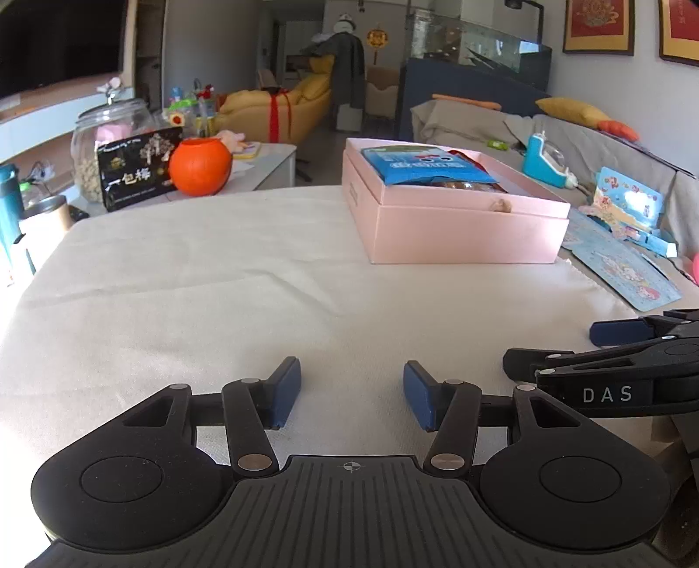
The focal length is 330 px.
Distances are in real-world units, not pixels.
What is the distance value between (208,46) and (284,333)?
4.174 meters

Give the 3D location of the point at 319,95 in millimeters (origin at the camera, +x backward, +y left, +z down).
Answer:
(-1712, 185, -1158)

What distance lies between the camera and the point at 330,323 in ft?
0.648

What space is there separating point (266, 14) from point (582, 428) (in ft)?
20.962

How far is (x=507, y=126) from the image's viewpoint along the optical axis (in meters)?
1.537

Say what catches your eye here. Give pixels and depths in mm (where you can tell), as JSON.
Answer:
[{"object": "orange pumpkin pot", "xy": [200, 166], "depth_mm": 617}, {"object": "glass jar", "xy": [87, 150]}]

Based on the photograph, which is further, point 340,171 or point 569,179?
point 340,171

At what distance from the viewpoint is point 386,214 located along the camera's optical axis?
235mm

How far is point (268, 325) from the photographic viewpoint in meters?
0.191

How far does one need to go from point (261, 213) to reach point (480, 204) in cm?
21.4

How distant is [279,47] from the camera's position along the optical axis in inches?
188.66

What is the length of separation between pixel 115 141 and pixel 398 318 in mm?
758

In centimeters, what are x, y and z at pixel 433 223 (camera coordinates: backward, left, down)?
(-24.5, -6.4, -5.1)

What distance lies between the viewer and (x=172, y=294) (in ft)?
0.674

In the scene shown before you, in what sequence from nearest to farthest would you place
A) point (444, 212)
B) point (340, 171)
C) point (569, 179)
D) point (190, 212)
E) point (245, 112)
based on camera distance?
point (444, 212)
point (190, 212)
point (569, 179)
point (245, 112)
point (340, 171)

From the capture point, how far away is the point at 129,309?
188 millimetres

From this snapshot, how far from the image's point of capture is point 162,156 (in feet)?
2.151

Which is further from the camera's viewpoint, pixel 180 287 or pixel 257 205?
pixel 257 205
